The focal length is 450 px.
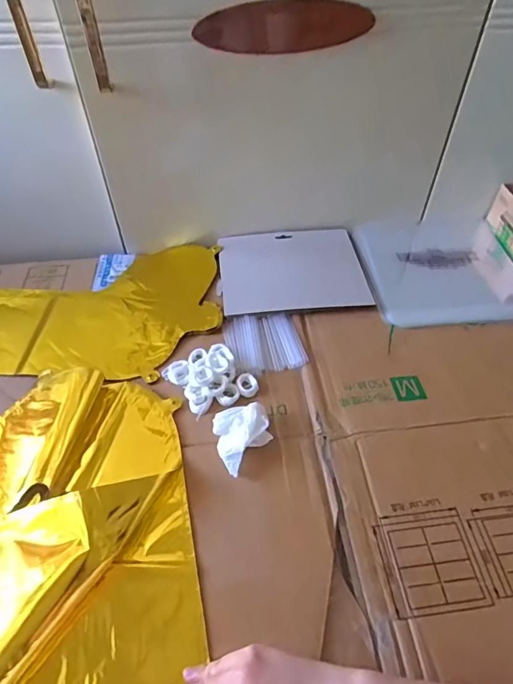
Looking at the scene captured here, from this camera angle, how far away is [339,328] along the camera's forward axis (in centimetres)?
57.0

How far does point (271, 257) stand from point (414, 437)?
1.056 ft

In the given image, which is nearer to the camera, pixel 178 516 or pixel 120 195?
pixel 178 516

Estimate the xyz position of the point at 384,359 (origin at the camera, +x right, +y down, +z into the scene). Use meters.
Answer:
(0.152, 0.020, 0.537)

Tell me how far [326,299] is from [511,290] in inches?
11.36

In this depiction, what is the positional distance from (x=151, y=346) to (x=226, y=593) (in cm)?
28.3

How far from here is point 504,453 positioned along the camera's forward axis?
1.520 ft

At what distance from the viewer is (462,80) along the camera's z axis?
568mm

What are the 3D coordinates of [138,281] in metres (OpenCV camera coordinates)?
(-0.164, -0.085, 0.626)

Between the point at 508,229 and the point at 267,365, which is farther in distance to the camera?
the point at 508,229

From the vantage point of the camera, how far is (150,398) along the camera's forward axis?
0.491 meters

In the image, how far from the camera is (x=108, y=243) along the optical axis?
0.754 m

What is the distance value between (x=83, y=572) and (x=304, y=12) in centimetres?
58.0

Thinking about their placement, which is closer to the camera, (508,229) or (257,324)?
(257,324)

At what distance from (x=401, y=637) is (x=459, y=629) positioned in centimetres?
4.8

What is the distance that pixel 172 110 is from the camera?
66.4 centimetres

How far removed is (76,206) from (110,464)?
47.1cm

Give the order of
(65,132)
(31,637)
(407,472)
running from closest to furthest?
(31,637) → (407,472) → (65,132)

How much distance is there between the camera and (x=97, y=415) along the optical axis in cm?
47.9

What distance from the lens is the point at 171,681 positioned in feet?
1.102

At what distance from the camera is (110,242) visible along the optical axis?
0.752 metres

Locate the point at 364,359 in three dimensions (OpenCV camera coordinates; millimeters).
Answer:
(129, 21, 534)

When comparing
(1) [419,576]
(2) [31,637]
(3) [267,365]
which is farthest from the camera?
(3) [267,365]
